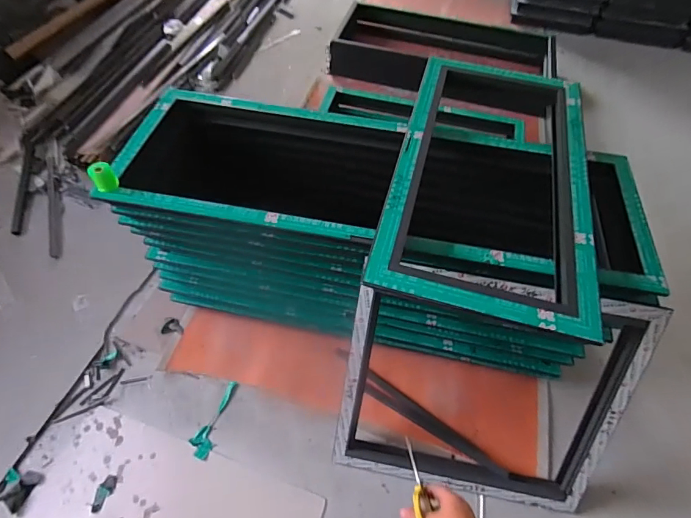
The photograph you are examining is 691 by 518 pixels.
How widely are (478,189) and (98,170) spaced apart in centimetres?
126.9

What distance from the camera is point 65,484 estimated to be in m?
1.279

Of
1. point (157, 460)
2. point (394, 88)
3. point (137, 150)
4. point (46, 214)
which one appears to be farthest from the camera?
point (394, 88)

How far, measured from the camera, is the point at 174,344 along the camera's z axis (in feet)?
5.075

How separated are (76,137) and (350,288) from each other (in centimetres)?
174.7

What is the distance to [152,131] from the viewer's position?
123.0 centimetres

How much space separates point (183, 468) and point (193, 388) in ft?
0.805

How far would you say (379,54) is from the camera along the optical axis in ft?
8.258

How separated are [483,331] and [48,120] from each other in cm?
239.8

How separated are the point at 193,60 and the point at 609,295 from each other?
255.4 centimetres

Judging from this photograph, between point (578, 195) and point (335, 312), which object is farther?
point (335, 312)

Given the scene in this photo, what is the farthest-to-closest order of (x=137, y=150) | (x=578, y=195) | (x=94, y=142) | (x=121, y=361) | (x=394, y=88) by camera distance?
(x=394, y=88)
(x=94, y=142)
(x=121, y=361)
(x=137, y=150)
(x=578, y=195)

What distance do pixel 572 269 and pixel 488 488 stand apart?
0.795 metres

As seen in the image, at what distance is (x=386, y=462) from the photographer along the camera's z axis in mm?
1347

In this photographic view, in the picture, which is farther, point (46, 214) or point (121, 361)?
point (46, 214)

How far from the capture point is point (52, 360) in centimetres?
149.5

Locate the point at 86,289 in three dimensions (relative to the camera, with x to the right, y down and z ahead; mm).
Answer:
(-1042, 124, 1686)

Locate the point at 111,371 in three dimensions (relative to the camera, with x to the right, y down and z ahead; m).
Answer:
(-0.825, 0.397, 1.477)

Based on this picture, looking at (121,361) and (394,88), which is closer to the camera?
(121,361)

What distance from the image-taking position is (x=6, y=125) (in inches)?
85.85

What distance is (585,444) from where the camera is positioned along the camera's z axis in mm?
1239

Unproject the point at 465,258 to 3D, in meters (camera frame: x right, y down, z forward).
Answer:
(0.292, -0.002, 1.020)

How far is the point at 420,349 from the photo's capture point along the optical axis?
151.9cm
